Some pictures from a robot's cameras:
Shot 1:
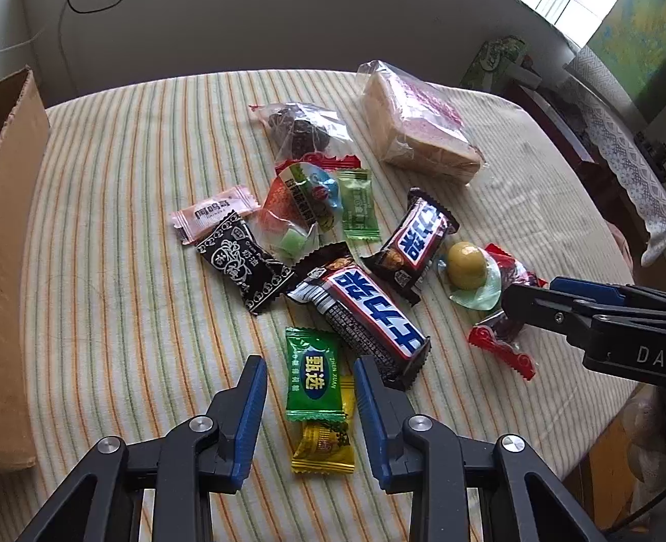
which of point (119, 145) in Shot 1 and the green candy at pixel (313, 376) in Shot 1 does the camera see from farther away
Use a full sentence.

Ranking point (119, 145) in Shot 1 and the green candy at pixel (313, 376) in Shot 1 by depth, the farther comes out as point (119, 145) in Shot 1.

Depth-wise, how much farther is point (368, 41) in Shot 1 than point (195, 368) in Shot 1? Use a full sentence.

The distance from the camera to point (368, 41) in Shot 1 exceeds that to point (195, 368) in Shot 1 by 46.6 cm.

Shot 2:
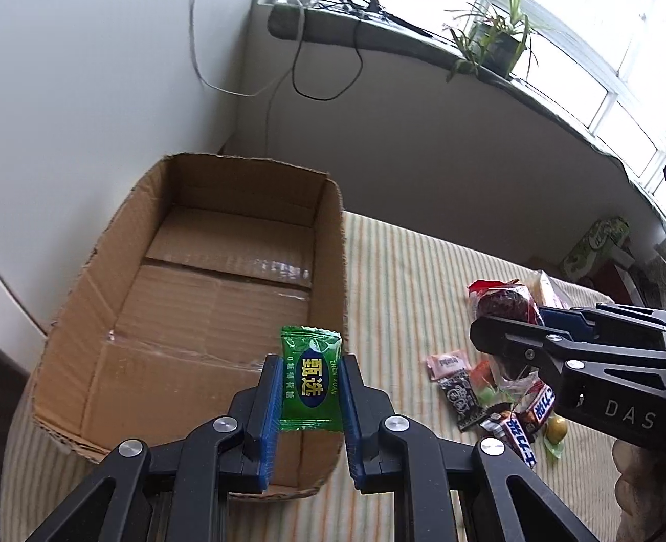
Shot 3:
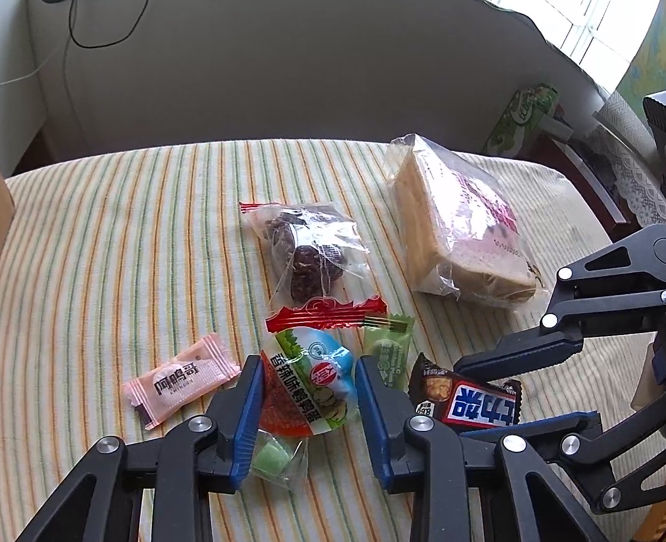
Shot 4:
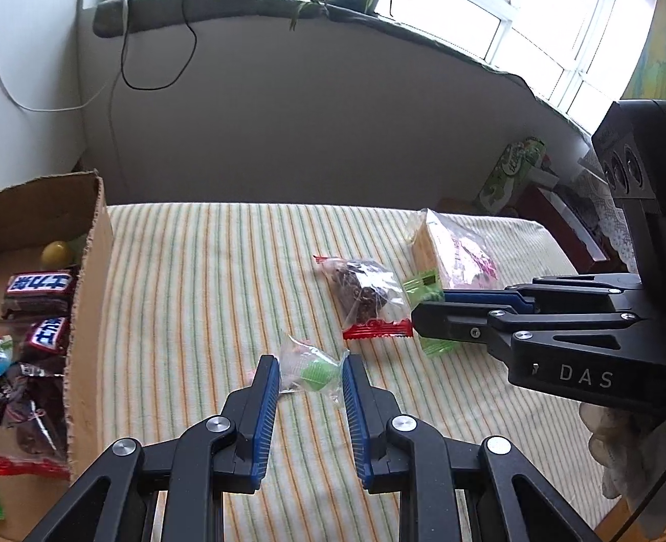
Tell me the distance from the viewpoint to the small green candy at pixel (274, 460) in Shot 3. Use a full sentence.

The depth of the small green candy at pixel (274, 460) in Shot 3 is 9.9 cm.

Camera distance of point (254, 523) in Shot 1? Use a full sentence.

From where the picture was taken, point (254, 523) in Shot 1 is about 10.0 cm away.

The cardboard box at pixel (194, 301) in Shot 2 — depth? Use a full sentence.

The range from the camera to the cardboard box at pixel (194, 301) in Shot 2 is 22.8 cm.

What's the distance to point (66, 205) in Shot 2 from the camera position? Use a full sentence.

Judging by eye, point (66, 205) in Shot 2 is 18.6 cm from the camera.

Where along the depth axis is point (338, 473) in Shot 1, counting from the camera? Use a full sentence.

The z-distance from the camera to point (338, 473) in Shot 1 is 12.0 cm.

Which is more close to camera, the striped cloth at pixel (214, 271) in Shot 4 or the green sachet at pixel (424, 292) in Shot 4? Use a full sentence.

Of the green sachet at pixel (424, 292) in Shot 4 and the striped cloth at pixel (214, 271) in Shot 4, the one nearer the lens is the green sachet.

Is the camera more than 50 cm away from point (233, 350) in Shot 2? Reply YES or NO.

NO

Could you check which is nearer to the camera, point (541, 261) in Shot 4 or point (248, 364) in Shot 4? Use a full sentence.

Between point (541, 261) in Shot 4 and point (248, 364) in Shot 4, the lens is nearest to point (248, 364) in Shot 4.

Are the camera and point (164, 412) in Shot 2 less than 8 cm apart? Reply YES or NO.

NO

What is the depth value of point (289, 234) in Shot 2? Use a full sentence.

Point (289, 234) in Shot 2 has a depth from the camera of 30.0 cm.

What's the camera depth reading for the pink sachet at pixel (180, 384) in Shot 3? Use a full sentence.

The pink sachet at pixel (180, 384) in Shot 3 sits 10.9 cm from the camera.

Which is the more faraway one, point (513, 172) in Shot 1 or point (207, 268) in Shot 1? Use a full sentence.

Looking at point (513, 172) in Shot 1 and point (207, 268) in Shot 1, the one further back is point (513, 172) in Shot 1.

